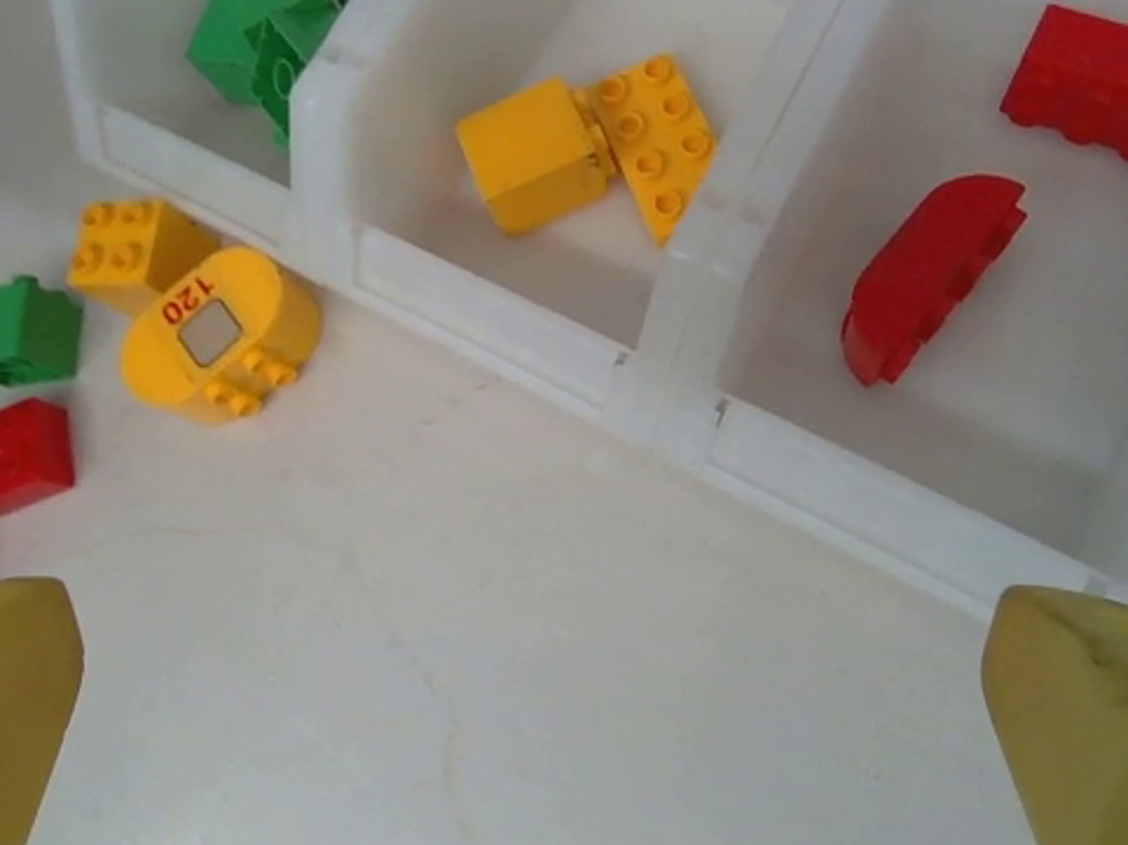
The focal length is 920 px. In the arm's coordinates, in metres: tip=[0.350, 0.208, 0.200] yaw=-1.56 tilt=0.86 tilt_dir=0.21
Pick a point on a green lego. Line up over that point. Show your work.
Green lego: pixel (17, 335)
Where the gripper would land: (676, 649)
Error right in the image ≈ -0.220 m
Error up in the image ≈ 0.101 m
Image right, in the arm's axes = (cos(yaw), sin(yaw)) = (cos(-1.56), sin(-1.56)) = (0.011, -1.000)
Image up, in the arm's axes = (-sin(yaw), cos(yaw)) = (1.000, 0.011)
Move = error right * image right + error up * image up = -0.220 * (0.011, -1.000) + 0.101 * (1.000, 0.011) = (0.099, 0.221) m
New position = tip + move = (0.350, 0.208) + (0.099, 0.221) = (0.449, 0.429) m
Distance to move = sqrt(0.099^2 + 0.221^2) = 0.242 m
Lined up already (within 0.02 m)? 0.242 >= 0.02, so no
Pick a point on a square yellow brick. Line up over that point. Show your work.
Square yellow brick: pixel (537, 153)
Where the gripper would land: (676, 649)
Error right in the image ≈ -0.032 m
Error up in the image ≈ 0.146 m
Image right, in the arm's axes = (cos(yaw), sin(yaw)) = (cos(-1.56), sin(-1.56)) = (0.011, -1.000)
Image up, in the arm's axes = (-sin(yaw), cos(yaw)) = (1.000, 0.011)
Move = error right * image right + error up * image up = -0.032 * (0.011, -1.000) + 0.146 * (1.000, 0.011) = (0.146, 0.034) m
New position = tip + move = (0.350, 0.208) + (0.146, 0.034) = (0.496, 0.242) m
Distance to move = sqrt(0.146^2 + 0.034^2) = 0.150 m
Lined up already (within 0.02 m)? 0.150 >= 0.02, so no
